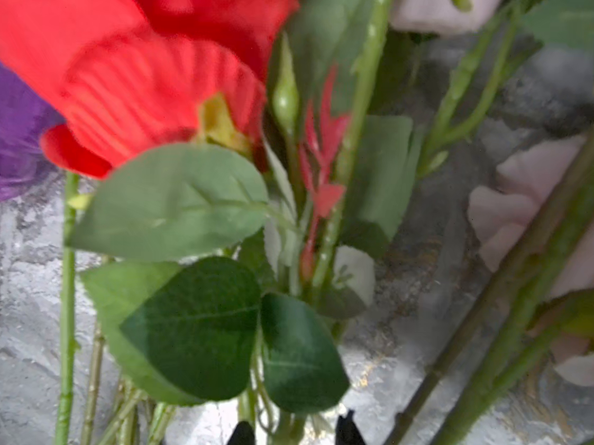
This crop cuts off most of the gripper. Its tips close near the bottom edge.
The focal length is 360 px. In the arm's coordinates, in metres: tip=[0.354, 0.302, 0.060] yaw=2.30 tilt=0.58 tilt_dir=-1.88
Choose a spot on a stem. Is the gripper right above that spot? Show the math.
Stem: pixel (67, 288)
Spot straight below the gripper: (297, 429)
Offset right in the picture ~ -0.130 m
Offset up in the picture ~ 0.030 m
Picture right, in the arm's axes = (cos(yaw), sin(yaw)) = (cos(2.30), sin(2.30)) = (-0.666, 0.746)
Picture up, in the arm's axes = (-sin(yaw), cos(yaw)) = (-0.746, -0.666)
Move = offset right * picture right + offset up * picture up = -0.130 * (-0.666, 0.746) + 0.030 * (-0.746, -0.666) = (0.064, -0.117) m
Goal = tip + move = (0.354, 0.302) + (0.064, -0.117) = (0.418, 0.185) m
Distance to move = sqrt(0.064**2 + (-0.117)**2) = 0.133 m
Lined up (within 0.02 m)? 0.133 >= 0.02, so no
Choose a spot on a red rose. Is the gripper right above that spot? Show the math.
Red rose: pixel (135, 21)
Spot straight below the gripper: (297, 429)
Offset right in the picture ~ -0.015 m
Offset up in the picture ~ 0.086 m
Picture right, in the arm's axes = (cos(yaw), sin(yaw)) = (cos(2.30), sin(2.30)) = (-0.666, 0.746)
Picture up, in the arm's axes = (-sin(yaw), cos(yaw)) = (-0.746, -0.666)
Move = offset right * picture right + offset up * picture up = -0.015 * (-0.666, 0.746) + 0.086 * (-0.746, -0.666) = (-0.054, -0.068) m
Goal = tip + move = (0.354, 0.302) + (-0.054, -0.068) = (0.300, 0.234) m
Distance to move = sqrt((-0.054)**2 + (-0.068)**2) = 0.087 m
Lined up (within 0.02 m)? 0.087 >= 0.02, so no
